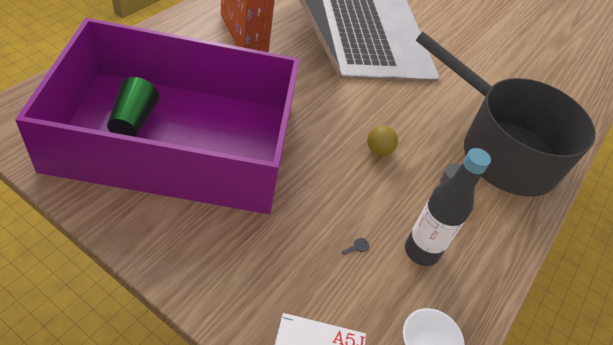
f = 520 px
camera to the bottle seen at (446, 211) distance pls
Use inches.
28.3 in
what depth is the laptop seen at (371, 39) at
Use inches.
46.2 in
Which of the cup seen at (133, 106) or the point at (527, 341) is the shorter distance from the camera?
the cup seen at (133, 106)
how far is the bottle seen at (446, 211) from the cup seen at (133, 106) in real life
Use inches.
20.9 in
